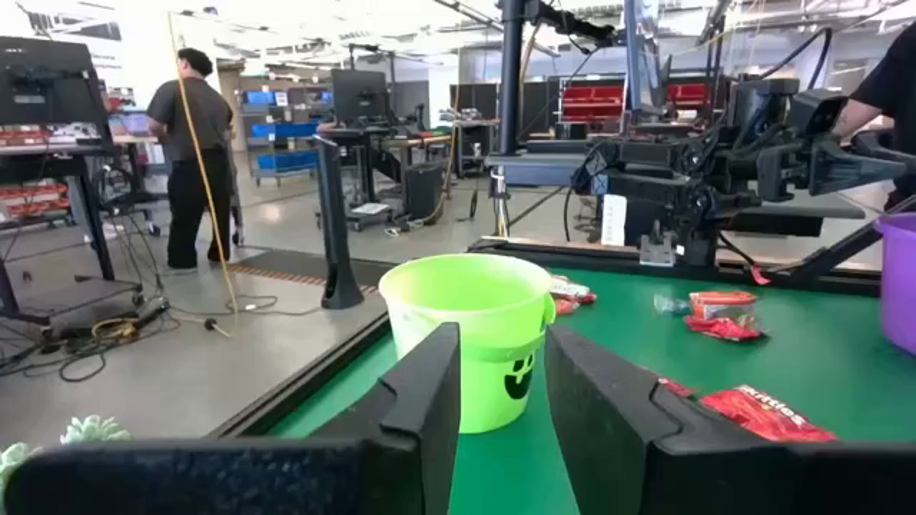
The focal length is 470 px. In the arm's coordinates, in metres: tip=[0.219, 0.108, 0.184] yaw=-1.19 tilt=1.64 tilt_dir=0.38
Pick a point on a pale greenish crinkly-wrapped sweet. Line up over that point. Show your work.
Pale greenish crinkly-wrapped sweet: at (93, 429)
Where the gripper would land: below the picture
Error right in the picture ≈ -0.157 m
Error up in the picture ≈ 0.054 m
Picture right, in the arm's axes = (cos(yaw), sin(yaw)) = (cos(-1.19), sin(-1.19)) = (0.372, -0.928)
Picture up, in the arm's axes = (-sin(yaw), cos(yaw)) = (0.928, 0.372)
Move = error right × picture right + error up × picture up = -0.157 × (0.372, -0.928) + 0.054 × (0.928, 0.372) = (-0.008, 0.166) m
Target = tip + move = (0.219, 0.108) + (-0.008, 0.166) = (0.211, 0.274) m
Length of the move = √((-0.008)² + 0.166²) = 0.166 m
Lined up before the move (within 0.02 m)? 0.166 ≥ 0.02, so no
